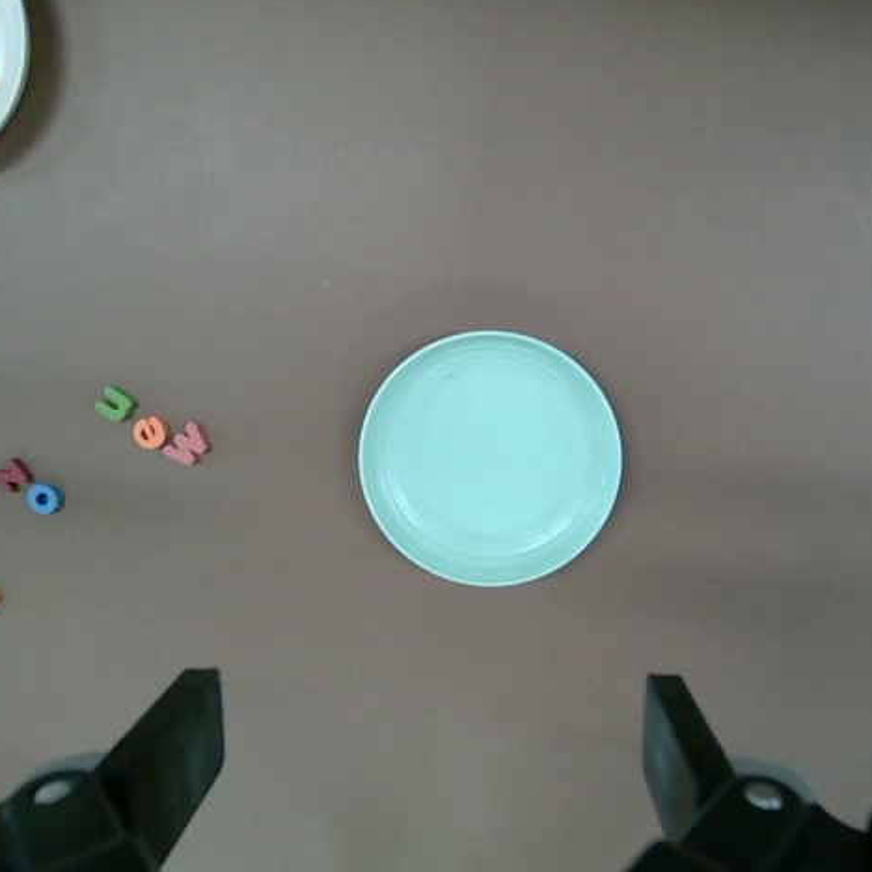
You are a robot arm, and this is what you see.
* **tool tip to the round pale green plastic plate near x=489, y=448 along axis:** 403 mm
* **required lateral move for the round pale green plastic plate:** right
